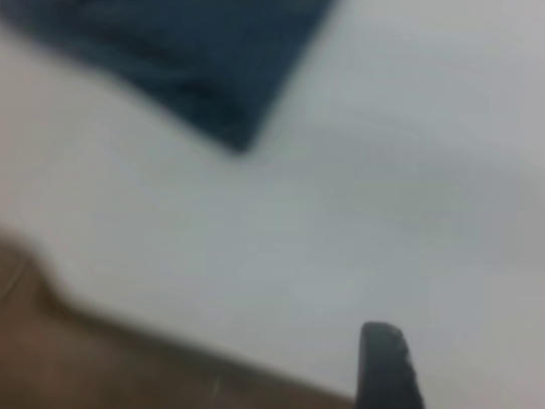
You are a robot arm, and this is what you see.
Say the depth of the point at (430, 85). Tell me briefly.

Roughly 440 millimeters from the viewpoint.

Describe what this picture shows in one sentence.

A blurry view of a white surface with a dark blue piece of fabric at the top left, a brown area at the bottom left, and a dark gripper finger at the bottom.

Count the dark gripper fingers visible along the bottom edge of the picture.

There is one dark gripper finger visible.

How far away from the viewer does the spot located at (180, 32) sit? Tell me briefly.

Its depth is about 459 millimeters.

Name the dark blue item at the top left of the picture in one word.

Cloth

